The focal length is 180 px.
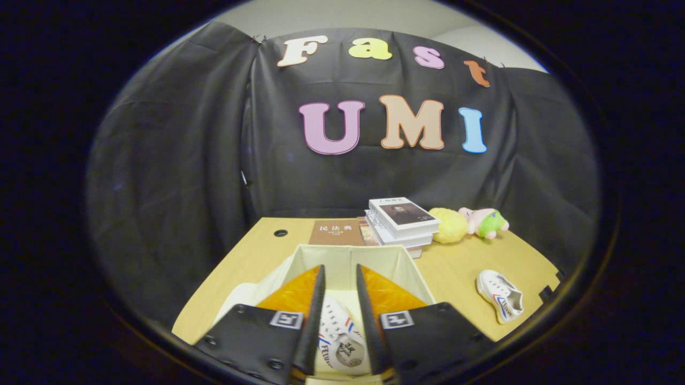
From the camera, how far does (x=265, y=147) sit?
768 millimetres

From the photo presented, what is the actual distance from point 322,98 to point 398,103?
35.2 centimetres

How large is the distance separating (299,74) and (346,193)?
0.742 metres

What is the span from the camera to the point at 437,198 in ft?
2.757

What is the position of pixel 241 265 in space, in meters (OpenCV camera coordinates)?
(-0.341, 0.250, 0.464)

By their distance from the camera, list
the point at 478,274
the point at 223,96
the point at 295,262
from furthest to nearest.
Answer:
the point at 223,96 > the point at 478,274 > the point at 295,262

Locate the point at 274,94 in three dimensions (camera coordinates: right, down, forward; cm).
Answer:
(-34.5, -58.7, 66.4)

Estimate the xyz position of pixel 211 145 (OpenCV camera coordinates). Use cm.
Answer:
(-61.5, -28.5, 59.3)

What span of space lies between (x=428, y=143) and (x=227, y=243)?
1.200 meters

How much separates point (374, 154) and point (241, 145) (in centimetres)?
66.8

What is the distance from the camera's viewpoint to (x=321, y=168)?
808 mm

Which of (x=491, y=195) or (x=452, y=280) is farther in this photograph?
(x=491, y=195)

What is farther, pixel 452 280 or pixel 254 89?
pixel 254 89

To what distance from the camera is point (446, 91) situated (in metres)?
0.618

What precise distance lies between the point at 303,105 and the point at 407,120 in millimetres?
492

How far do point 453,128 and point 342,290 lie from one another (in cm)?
92.4

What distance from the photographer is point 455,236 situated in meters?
0.501

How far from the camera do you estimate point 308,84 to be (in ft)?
2.121

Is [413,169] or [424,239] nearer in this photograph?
[424,239]

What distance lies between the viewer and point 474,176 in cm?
77.6

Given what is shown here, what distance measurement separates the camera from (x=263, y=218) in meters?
0.825

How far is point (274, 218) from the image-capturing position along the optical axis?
0.827m

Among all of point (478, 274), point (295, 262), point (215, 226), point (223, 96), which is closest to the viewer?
point (295, 262)
